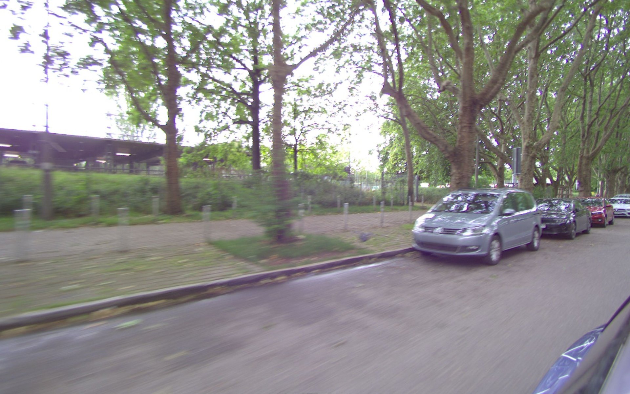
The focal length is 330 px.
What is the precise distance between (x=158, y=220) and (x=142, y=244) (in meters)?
4.28

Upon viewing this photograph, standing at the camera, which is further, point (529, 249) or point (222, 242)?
point (529, 249)

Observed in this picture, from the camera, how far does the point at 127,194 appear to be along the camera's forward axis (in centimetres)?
1434

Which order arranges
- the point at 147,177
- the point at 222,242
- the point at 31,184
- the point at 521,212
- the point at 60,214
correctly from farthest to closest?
the point at 147,177
the point at 31,184
the point at 60,214
the point at 521,212
the point at 222,242

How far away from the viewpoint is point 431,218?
25.3ft

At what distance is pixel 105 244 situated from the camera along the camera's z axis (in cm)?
744

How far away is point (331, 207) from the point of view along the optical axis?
58.0 ft

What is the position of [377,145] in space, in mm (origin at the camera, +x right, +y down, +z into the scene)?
(10821, -7495, 52966)

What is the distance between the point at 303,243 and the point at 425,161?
1346 inches

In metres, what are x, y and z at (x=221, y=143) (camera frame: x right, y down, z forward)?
(-7.40, -3.96, 27.14)

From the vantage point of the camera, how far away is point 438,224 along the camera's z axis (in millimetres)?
7356

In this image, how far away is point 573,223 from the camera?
11.2 meters

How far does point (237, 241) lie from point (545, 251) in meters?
7.95

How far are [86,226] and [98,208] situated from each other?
2.68m

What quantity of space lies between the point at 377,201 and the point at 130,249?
57.9 feet

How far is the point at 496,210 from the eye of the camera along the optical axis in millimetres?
7357

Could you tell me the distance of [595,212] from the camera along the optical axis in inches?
628

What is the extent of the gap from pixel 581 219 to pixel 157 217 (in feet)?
50.7

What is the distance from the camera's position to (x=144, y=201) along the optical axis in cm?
1406

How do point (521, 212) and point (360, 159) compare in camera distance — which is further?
point (360, 159)

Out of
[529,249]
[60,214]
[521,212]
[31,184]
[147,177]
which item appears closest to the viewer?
[521,212]

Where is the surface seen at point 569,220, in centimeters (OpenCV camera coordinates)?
(902, 92, 1136)

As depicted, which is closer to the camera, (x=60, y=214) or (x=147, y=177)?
(x=60, y=214)
